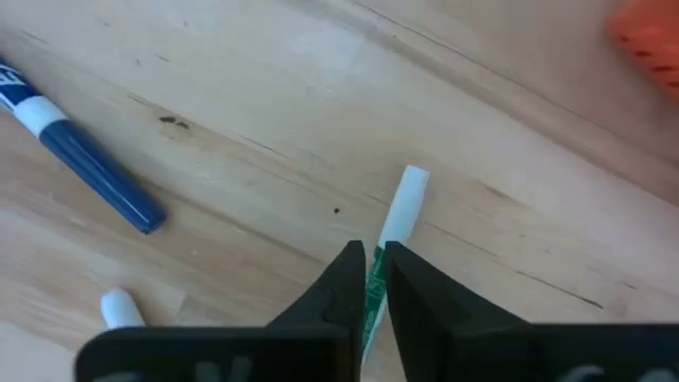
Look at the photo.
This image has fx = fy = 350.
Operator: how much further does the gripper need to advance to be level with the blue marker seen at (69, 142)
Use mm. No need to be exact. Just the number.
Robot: 17
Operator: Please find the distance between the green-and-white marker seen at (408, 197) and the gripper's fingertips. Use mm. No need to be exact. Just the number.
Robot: 23
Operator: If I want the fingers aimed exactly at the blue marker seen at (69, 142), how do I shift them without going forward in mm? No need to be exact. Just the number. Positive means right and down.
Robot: [-101, -31]
